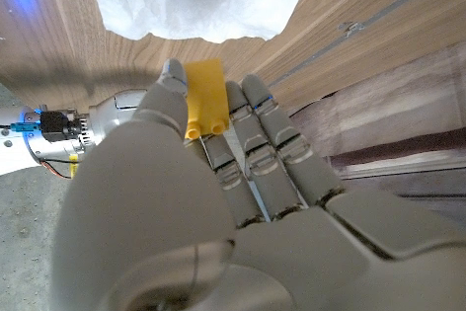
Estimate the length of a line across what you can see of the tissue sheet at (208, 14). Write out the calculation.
True span ~ 19.4 cm
Opposite edges: (101, 14), (291, 14)
Span in pixels = 291 - 101 = 190 px
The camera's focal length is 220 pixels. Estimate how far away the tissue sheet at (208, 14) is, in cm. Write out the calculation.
Distance from the camera = focal length * true span / span in pixels = 220 * 19.4 / 190 = 22.5 cm
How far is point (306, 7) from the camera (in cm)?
24.8
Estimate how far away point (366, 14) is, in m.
0.28
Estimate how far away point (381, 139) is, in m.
0.53
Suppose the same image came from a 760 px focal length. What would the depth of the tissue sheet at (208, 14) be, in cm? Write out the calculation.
Distance from the camera = focal length * true span / span in pixels = 760 * 19.4 / 190 = 77.6 cm
